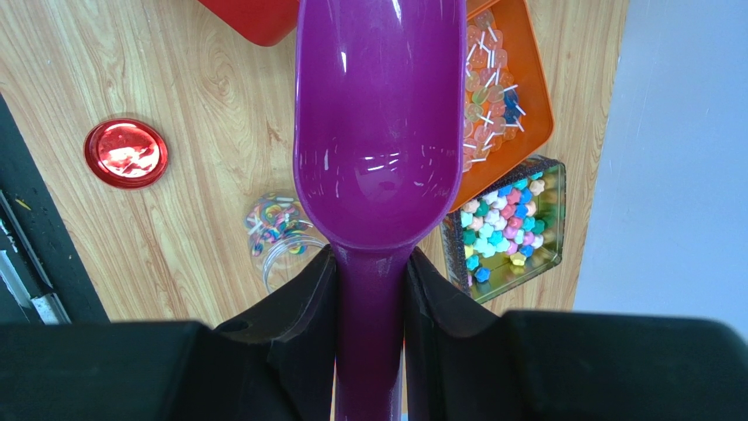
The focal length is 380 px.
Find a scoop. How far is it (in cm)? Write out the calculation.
Pixel: (380, 48)
Endpoints: (303, 207), (446, 211)
Size in the image = √((446 - 303)² + (211 - 207)²) = 143 px
Real size ≈ 4.5 cm
Distance from the camera = focal length · real size / size in the image = 380 · 4.5 / 143 = 12.0 cm
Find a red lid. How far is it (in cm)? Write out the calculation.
Pixel: (125, 147)
Endpoints: (125, 118), (125, 188)
Size in the image = 188 - 118 = 70 px
Real size ≈ 6.3 cm
Distance from the camera = focal length · real size / size in the image = 380 · 6.3 / 70 = 34.2 cm
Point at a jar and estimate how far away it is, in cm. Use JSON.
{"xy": [287, 241], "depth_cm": 37.0}
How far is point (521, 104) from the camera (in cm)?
48.1
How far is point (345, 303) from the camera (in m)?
0.121
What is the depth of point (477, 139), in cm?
47.9
